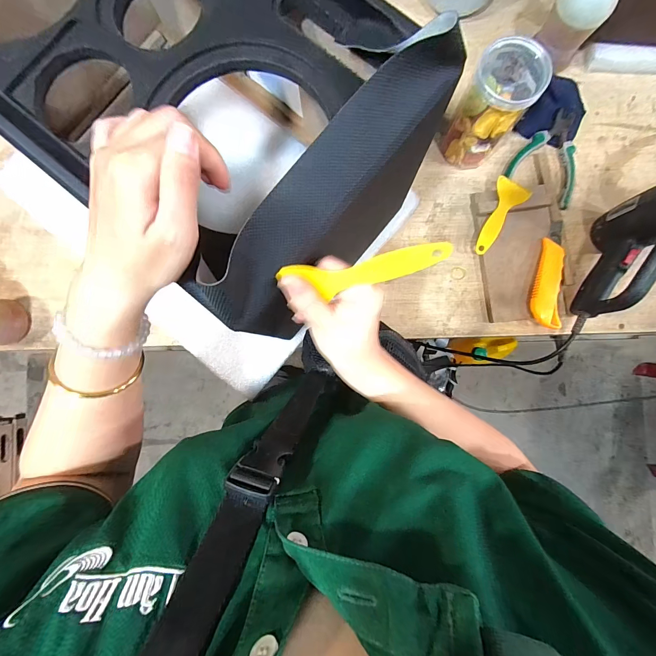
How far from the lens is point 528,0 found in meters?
0.553

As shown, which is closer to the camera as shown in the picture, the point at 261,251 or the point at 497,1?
the point at 261,251

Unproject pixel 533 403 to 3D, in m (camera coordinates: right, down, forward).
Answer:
(0.855, 0.314, 1.371)

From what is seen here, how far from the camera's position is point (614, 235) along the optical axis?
1.553 ft

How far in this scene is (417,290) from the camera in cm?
52.8

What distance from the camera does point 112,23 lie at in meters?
0.282

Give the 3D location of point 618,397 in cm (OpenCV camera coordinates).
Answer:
(121.1, 29.1, 137.8)

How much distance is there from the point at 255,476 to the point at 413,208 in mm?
451

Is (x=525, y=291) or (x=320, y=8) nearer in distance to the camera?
(x=320, y=8)

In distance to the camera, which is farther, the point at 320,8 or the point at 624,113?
the point at 624,113

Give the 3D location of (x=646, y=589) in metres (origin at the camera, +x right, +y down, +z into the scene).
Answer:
(0.153, 0.126, 0.159)

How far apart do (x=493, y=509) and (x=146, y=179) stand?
0.879 ft

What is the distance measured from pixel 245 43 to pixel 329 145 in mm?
147

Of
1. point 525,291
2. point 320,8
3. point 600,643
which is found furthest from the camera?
point 525,291

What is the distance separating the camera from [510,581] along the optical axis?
0.158 metres

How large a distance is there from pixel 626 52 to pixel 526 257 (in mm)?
365

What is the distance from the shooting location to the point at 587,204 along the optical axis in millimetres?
531

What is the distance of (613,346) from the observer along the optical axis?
134.3cm

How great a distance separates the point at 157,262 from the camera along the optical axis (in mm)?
193

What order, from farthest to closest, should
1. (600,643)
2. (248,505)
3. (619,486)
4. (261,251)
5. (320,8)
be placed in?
(619,486), (320,8), (261,251), (248,505), (600,643)

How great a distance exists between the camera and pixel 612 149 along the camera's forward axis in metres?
0.538

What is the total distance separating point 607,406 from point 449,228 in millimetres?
1381

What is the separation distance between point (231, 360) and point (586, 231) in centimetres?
59.9
